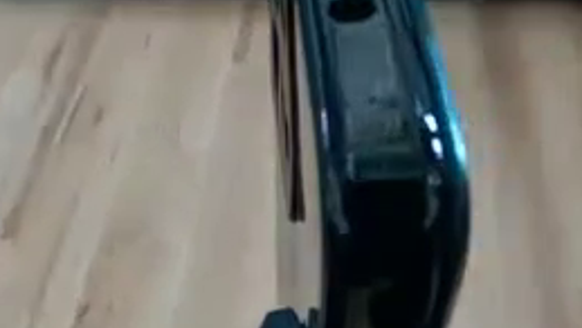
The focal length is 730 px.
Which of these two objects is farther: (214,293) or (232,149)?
(232,149)

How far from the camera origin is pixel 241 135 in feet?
1.30

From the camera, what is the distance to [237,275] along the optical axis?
0.33m

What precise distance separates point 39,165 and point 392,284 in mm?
350

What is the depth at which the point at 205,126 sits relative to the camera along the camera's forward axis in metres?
0.40

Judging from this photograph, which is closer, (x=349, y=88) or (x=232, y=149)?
(x=349, y=88)

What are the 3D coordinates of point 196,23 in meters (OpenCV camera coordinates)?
(-0.060, -0.088, 0.469)

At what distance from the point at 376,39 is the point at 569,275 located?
28.0 centimetres

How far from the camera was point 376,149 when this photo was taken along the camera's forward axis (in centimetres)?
6.6

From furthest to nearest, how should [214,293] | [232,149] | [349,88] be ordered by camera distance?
1. [232,149]
2. [214,293]
3. [349,88]

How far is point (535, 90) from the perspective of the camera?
0.41 meters

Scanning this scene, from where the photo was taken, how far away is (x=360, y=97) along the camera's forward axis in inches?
2.78

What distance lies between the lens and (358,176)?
0.212 feet

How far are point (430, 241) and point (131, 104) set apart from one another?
36.9 cm

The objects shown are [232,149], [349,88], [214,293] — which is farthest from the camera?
[232,149]

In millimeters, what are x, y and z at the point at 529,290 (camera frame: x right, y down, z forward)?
(105, 56, 319)

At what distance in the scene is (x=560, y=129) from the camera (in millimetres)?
388

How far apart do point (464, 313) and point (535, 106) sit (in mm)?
142

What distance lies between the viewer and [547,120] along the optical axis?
39.4 cm

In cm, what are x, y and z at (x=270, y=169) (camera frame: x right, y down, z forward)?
(-1.1, 0.4, 37.8)

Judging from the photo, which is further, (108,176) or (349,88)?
(108,176)

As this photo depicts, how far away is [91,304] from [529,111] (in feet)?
0.82

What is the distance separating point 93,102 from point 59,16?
92 millimetres
